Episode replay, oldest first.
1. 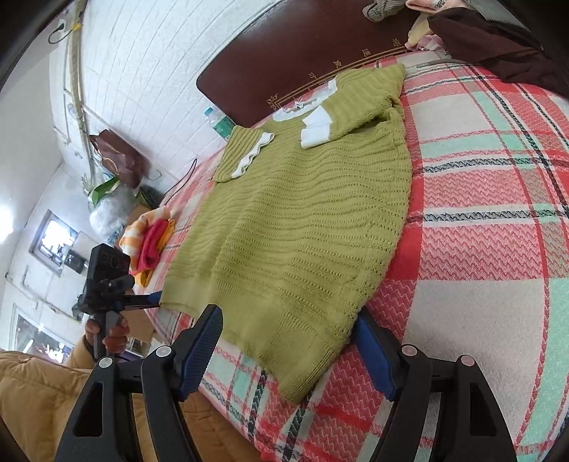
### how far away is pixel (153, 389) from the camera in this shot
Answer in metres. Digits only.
0.05

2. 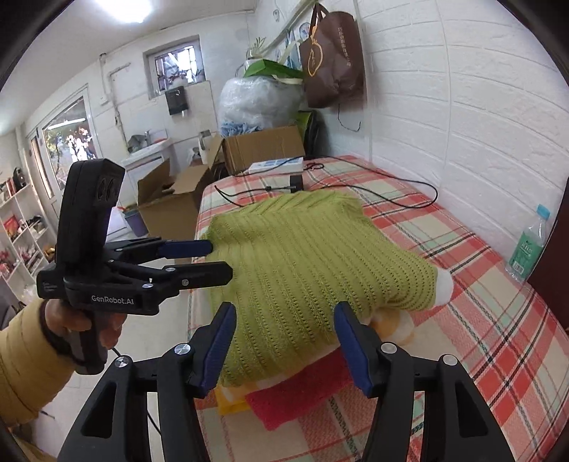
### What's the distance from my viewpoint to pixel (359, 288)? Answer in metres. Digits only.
0.15

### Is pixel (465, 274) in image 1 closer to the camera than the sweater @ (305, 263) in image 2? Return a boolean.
true

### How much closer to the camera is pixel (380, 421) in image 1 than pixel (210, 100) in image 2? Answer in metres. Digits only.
1.45

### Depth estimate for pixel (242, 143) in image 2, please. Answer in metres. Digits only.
0.85

